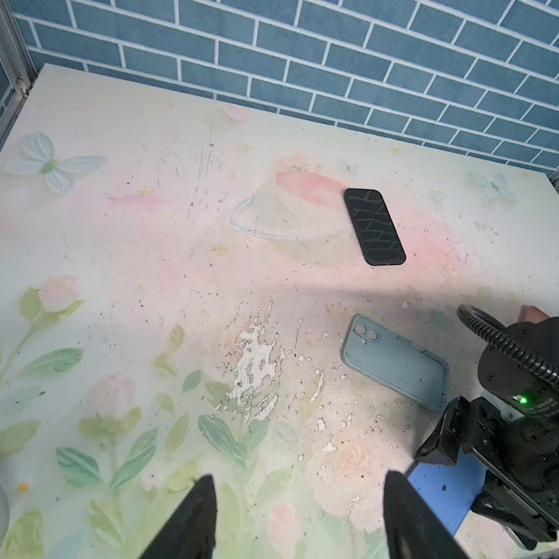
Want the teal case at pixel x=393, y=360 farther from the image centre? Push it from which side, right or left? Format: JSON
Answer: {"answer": "left"}
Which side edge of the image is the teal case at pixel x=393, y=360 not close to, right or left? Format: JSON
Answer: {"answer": "left"}
